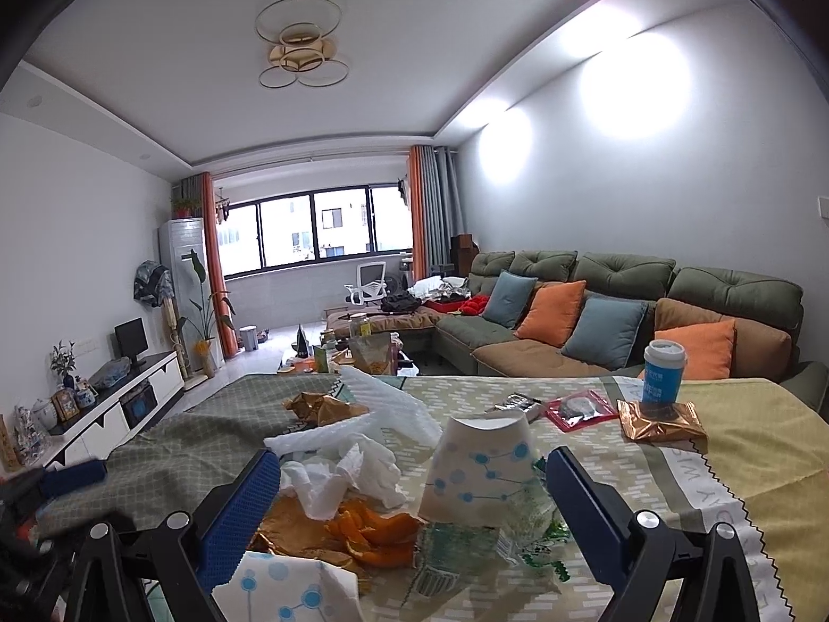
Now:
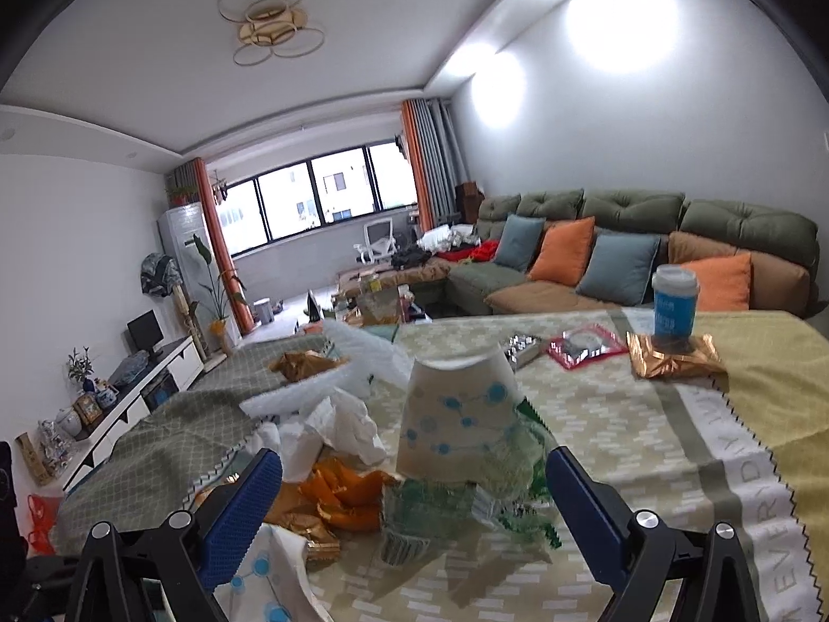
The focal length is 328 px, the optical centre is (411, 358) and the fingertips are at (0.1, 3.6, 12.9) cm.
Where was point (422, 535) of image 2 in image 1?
[453, 571]
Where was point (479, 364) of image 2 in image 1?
[511, 426]
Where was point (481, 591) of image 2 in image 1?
[503, 617]
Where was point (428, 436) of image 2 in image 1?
[455, 486]
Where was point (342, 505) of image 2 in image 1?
[369, 544]
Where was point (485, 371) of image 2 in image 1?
[515, 433]
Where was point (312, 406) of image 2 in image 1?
[336, 448]
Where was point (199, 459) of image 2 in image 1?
[207, 486]
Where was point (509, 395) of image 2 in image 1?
[530, 454]
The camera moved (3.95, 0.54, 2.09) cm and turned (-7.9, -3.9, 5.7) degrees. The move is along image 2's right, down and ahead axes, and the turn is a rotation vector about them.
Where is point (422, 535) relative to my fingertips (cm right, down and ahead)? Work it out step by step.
In image 1: (453, 571)
Lens distortion: too large to triangulate
Estimated depth ≈ 14.3 cm
Right of the camera ≈ 0.6 cm
Down from the camera ≈ 8.6 cm
From the fingertips = (right, down, depth) − fingertips = (0.6, 8.6, 14.3) − (0.1, 3.6, 12.9) = (0.5, 5.0, 1.4) cm
Between the fingers? no
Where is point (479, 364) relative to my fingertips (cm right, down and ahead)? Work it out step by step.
In image 1: (511, 426)
Lens distortion: too large to triangulate
Estimated depth ≈ 16.8 cm
Right of the camera = (x − centre x) × depth ÷ focal length = (479 − 411) × 16.8 ÷ 328 = 3.5 cm
Down from the camera = (y − centre y) × depth ÷ focal length = (364 − 358) × 16.8 ÷ 328 = 0.3 cm
From the fingertips = (right, down, depth) − fingertips = (3.5, 0.3, 16.8) − (0.1, 3.6, 12.9) = (3.4, -3.3, 3.9) cm
Between the fingers? no
